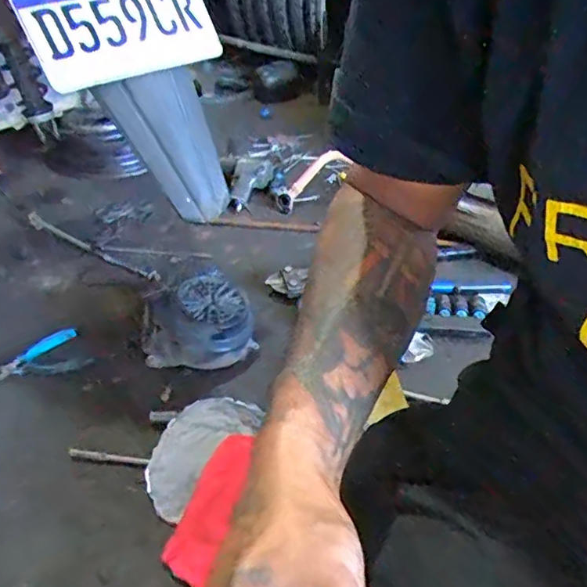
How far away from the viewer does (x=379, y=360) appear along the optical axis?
1.027ft

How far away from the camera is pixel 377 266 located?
13.13 inches

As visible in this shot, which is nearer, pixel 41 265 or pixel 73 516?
pixel 73 516

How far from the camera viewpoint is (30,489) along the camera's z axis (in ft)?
2.119

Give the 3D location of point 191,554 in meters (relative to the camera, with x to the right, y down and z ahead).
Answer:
(-0.109, 0.280, 0.581)

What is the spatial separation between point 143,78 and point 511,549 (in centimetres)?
65.6

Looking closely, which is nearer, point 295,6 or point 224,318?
point 224,318

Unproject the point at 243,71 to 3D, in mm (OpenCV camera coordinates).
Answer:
(-152, -683, 1702)

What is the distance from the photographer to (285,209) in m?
1.253

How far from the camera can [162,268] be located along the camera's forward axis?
106.5cm

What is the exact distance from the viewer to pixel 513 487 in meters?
0.279

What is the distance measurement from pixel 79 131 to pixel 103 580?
3.397ft

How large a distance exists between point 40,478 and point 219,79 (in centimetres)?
126.8

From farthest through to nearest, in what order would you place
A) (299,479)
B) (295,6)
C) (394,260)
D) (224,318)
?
(295,6) > (224,318) > (394,260) > (299,479)

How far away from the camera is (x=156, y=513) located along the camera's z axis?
2.063 ft

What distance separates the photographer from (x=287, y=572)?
20.0 cm

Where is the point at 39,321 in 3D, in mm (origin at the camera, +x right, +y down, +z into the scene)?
(-467, 52, 1018)

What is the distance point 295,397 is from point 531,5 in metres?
0.236

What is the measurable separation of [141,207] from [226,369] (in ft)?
1.850

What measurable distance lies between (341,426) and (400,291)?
104mm

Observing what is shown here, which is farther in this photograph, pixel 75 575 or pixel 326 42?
pixel 326 42

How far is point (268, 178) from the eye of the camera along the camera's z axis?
131.7 cm

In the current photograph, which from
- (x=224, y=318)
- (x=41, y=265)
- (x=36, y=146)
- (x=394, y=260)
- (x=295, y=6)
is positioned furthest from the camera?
(x=295, y=6)
